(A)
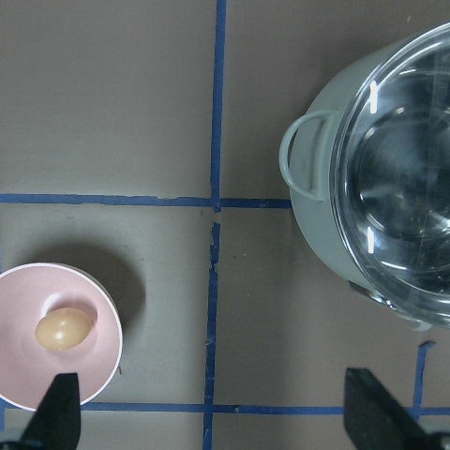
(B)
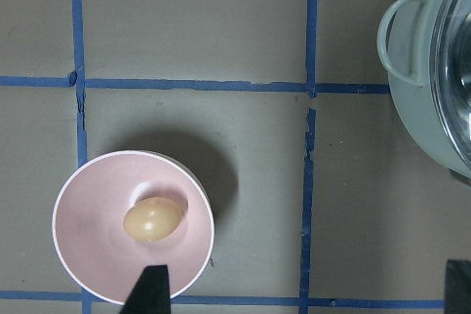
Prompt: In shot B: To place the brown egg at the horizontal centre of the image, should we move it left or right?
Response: Right

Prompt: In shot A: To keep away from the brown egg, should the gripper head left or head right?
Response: Right

